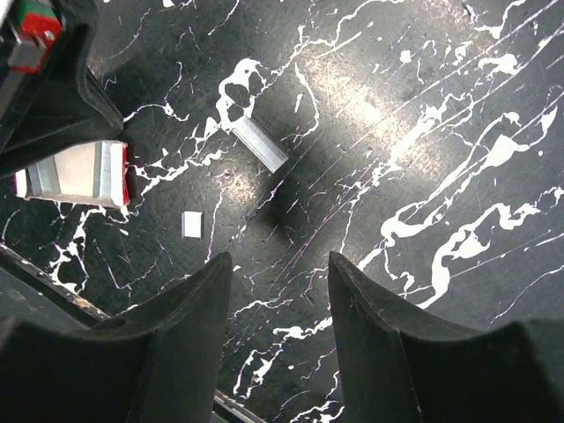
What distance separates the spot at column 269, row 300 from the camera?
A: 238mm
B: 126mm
A
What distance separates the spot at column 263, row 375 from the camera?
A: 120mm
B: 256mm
B
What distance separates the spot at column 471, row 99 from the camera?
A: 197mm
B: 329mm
A
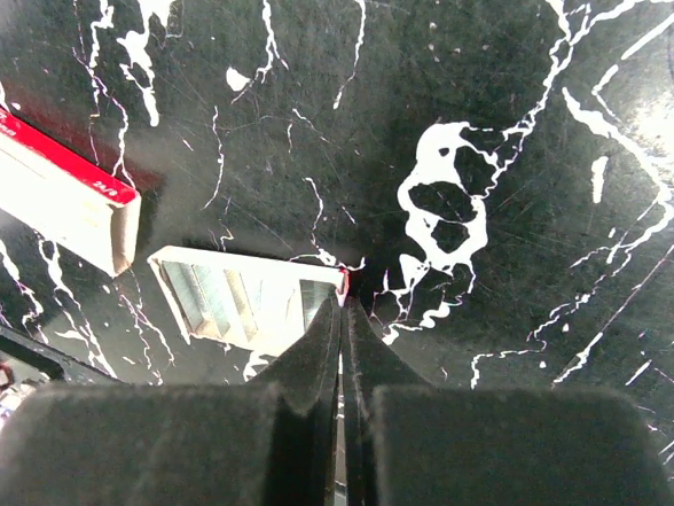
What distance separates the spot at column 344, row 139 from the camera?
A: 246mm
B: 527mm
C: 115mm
C
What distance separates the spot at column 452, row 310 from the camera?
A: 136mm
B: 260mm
A
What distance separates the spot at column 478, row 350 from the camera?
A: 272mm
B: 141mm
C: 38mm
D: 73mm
B
